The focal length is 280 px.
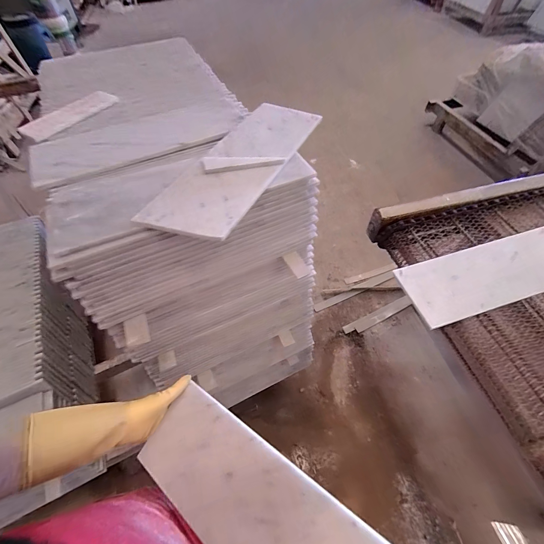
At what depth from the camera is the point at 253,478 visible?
16.60 inches

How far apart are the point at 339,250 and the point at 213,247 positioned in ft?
4.527

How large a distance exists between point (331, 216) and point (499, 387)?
63.94 inches

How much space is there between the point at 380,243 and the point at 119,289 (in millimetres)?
681

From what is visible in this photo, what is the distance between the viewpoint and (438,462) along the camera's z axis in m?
1.139

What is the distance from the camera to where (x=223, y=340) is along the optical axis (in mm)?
744

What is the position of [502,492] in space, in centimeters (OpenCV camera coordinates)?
(85.2, 81.7, 102.2)

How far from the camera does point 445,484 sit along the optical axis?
1090mm

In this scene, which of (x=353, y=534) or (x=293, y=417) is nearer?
(x=353, y=534)

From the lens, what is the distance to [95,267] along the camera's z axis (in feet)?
1.497

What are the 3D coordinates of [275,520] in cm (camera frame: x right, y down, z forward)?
(0.5, 34.6, 38.5)

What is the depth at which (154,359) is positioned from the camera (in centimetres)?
68.6

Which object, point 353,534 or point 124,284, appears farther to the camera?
point 124,284

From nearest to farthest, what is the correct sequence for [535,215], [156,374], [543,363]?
[543,363]
[156,374]
[535,215]

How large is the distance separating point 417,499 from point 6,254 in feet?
5.979

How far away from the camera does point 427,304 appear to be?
0.618m

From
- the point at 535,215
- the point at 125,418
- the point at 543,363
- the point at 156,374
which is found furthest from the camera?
the point at 535,215

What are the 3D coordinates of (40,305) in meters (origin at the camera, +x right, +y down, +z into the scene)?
(-0.793, 0.116, 0.947)

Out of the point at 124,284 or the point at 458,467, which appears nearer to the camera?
the point at 124,284

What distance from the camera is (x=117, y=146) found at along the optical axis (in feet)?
2.039

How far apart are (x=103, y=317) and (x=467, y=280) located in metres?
0.794

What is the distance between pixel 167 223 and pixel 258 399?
3.500 feet

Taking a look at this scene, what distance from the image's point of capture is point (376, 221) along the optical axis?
0.826 meters
